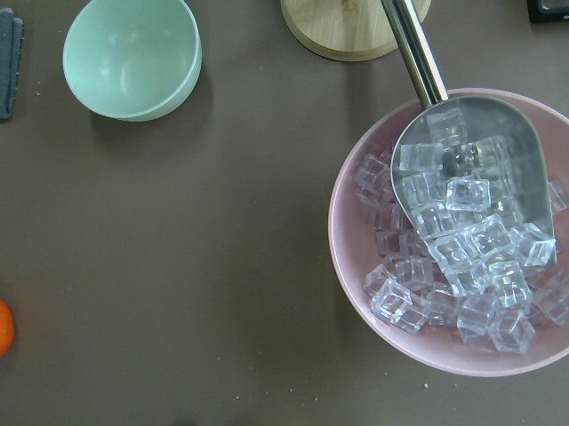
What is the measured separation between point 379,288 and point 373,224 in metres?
0.065

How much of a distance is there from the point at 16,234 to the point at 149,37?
253 millimetres

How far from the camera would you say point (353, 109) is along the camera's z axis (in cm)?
40.6

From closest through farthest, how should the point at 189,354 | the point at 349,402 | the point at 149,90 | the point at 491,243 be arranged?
the point at 491,243 → the point at 349,402 → the point at 189,354 → the point at 149,90

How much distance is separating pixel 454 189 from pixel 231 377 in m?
0.261

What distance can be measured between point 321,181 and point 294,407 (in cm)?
21.3

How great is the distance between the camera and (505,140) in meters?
0.288

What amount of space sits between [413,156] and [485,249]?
0.082 meters

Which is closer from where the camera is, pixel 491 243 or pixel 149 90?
pixel 491 243

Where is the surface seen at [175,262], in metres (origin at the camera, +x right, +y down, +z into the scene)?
(-0.110, 0.050, 0.410)

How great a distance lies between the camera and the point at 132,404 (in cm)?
39.7

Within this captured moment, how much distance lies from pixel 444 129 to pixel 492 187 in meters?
0.054

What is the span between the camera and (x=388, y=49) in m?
0.404

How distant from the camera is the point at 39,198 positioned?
439 mm

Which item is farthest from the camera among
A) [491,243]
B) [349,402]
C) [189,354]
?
[189,354]

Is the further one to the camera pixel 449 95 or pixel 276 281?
pixel 276 281

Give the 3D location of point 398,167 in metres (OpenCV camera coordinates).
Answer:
(0.082, -0.032, 0.299)

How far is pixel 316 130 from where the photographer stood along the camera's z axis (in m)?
0.408

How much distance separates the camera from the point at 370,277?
338 millimetres

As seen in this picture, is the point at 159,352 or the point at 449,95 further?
the point at 159,352

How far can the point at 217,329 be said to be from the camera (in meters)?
0.396

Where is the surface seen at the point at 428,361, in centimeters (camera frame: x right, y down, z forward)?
(9.6, 10.2, 27.8)

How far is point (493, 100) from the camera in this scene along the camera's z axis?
10.95 inches
